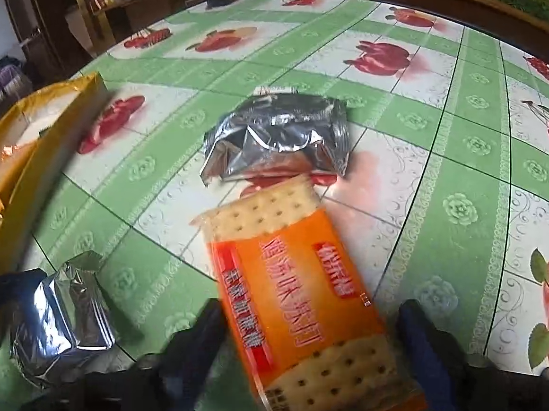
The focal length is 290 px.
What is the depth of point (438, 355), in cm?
7.6
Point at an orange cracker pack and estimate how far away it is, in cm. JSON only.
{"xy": [318, 317], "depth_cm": 10.3}
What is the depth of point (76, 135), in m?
0.203
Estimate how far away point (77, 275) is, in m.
0.109
